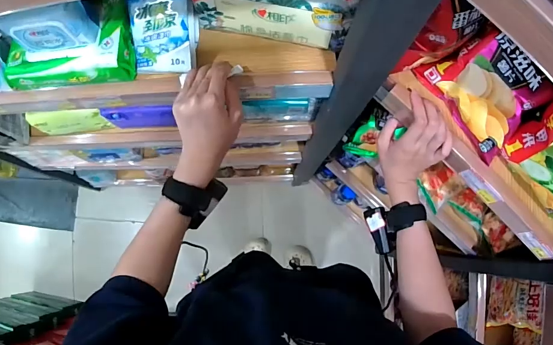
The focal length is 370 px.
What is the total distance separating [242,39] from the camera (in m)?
0.459

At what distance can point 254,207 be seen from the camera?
1.342 metres

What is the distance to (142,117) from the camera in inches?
24.08

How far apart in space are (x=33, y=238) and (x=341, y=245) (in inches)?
49.81

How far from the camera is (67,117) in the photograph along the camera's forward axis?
586 mm

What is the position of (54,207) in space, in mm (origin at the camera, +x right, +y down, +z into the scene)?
(-908, 179, 1336)

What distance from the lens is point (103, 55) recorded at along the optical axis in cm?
39.0

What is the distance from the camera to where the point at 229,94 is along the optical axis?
41.3cm

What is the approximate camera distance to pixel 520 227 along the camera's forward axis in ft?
1.426

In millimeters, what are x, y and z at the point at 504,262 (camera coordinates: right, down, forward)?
(375, 164, 521)

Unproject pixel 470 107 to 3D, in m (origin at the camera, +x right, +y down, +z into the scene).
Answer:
(0.237, -0.072, 0.402)

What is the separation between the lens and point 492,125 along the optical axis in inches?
15.52

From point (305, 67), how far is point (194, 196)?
21.0cm

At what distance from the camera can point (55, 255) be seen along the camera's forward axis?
4.301 feet
